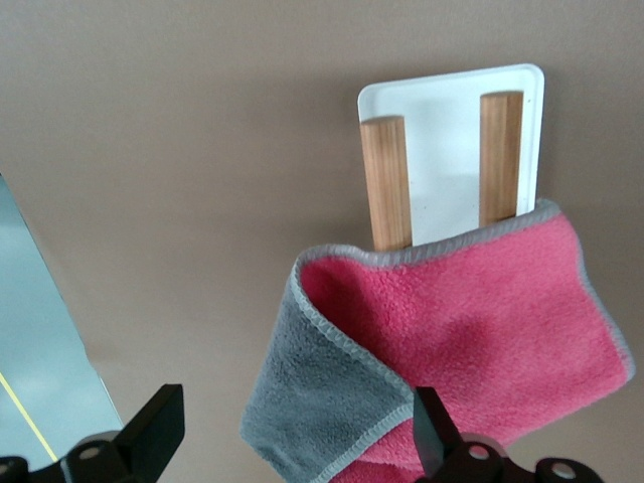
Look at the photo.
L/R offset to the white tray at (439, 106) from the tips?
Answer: The left/right displacement of the white tray at (439, 106) relative to the tool tip is 0.079 m right.
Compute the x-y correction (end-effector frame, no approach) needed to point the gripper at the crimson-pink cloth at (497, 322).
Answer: To face the crimson-pink cloth at (497, 322) head-on, the hand should translate 0.078 m right and 0.033 m up.
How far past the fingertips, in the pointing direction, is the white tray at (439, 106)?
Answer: The approach depth from the fingertips to the white tray at (439, 106) is about 0.083 m.
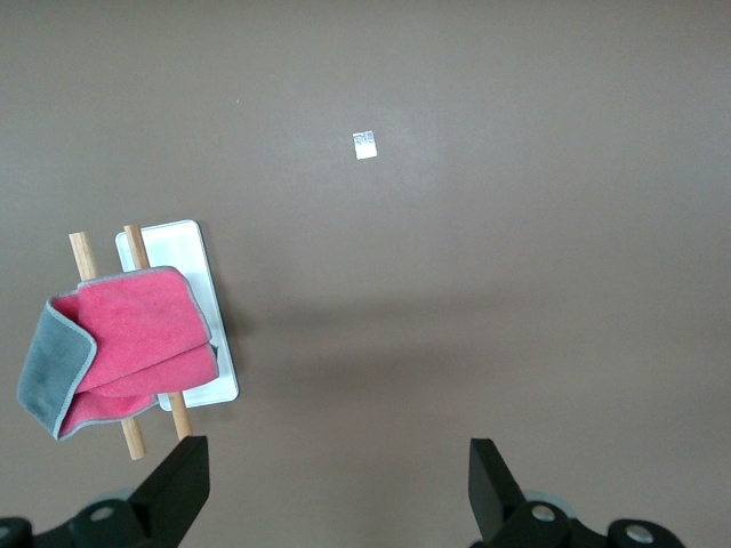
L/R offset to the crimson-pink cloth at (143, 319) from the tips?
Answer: The left/right displacement of the crimson-pink cloth at (143, 319) relative to the tool tip is 0.217 m left.
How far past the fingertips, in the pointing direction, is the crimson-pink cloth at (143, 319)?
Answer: The approach depth from the fingertips to the crimson-pink cloth at (143, 319) is about 0.279 m.
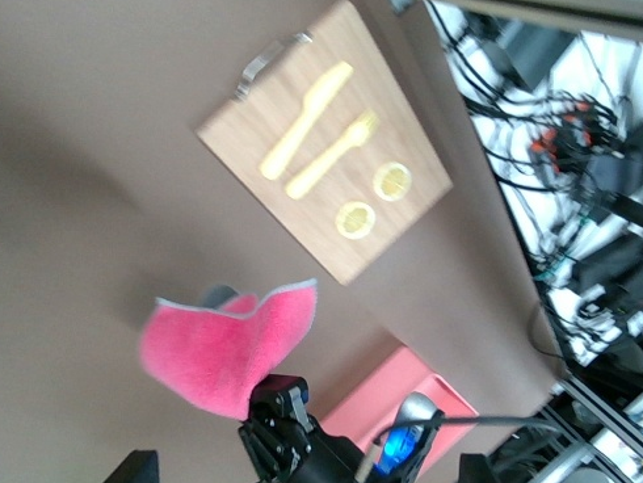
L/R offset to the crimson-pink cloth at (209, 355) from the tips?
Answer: The left/right displacement of the crimson-pink cloth at (209, 355) relative to the tool tip is 0.118 m left.
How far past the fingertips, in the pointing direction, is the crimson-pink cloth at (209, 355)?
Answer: The approach depth from the fingertips to the crimson-pink cloth at (209, 355) is about 0.321 m.
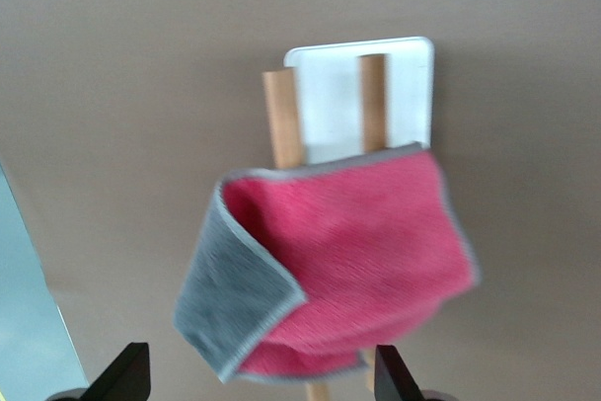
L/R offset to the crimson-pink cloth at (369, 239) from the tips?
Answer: The left/right displacement of the crimson-pink cloth at (369, 239) relative to the tool tip is 0.052 m right.
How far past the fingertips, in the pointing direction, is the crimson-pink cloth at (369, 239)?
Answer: The approach depth from the fingertips to the crimson-pink cloth at (369, 239) is about 0.038 m.
